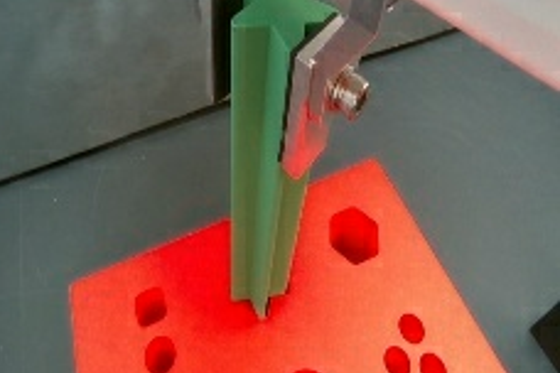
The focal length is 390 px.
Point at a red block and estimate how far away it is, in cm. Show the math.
Position in the image: (372, 337)
Edge pixels: (74, 332), (480, 332)
Size in pixels = 480 - 74 = 406 px
Actual size ≈ 24.3 cm
Depth = focal length * actual size / size in pixels = 390 * 24.3 / 406 = 23.3 cm
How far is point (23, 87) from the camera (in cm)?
34.0
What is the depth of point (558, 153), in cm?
36.2
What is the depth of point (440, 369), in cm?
22.1
